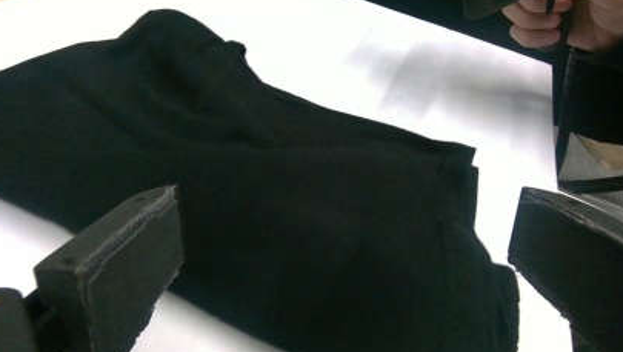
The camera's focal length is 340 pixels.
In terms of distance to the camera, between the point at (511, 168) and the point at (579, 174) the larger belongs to the point at (579, 174).
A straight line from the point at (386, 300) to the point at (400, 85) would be 21.3 centimeters long.
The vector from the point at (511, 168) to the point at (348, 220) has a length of 15.7 centimeters.
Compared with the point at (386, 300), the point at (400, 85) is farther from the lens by 14.4 centimeters.
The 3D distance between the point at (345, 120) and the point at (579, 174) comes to 138.8 centimeters.
